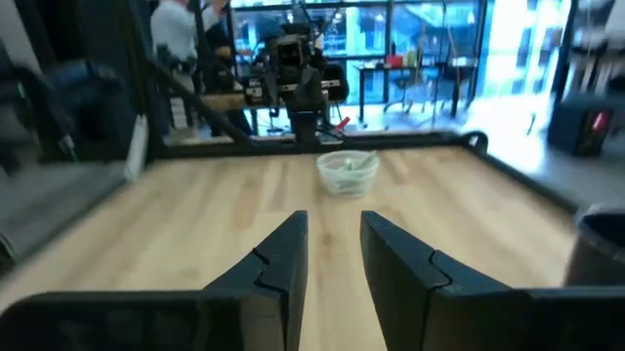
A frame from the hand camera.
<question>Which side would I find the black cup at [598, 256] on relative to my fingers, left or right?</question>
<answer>right</answer>
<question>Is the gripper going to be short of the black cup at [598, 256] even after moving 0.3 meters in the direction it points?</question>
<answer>no</answer>
